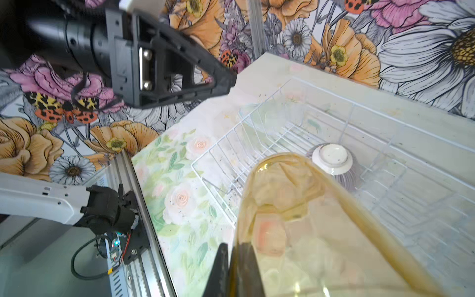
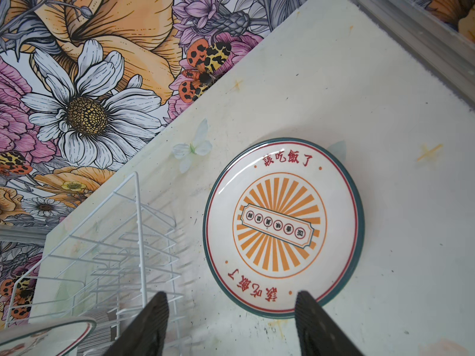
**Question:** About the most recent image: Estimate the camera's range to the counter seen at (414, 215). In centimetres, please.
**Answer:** 19.3

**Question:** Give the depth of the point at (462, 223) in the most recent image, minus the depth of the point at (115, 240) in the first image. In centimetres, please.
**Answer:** -27.6

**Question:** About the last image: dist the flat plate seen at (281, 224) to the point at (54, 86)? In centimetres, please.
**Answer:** 48.8

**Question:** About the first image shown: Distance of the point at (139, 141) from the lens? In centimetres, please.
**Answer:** 68.5

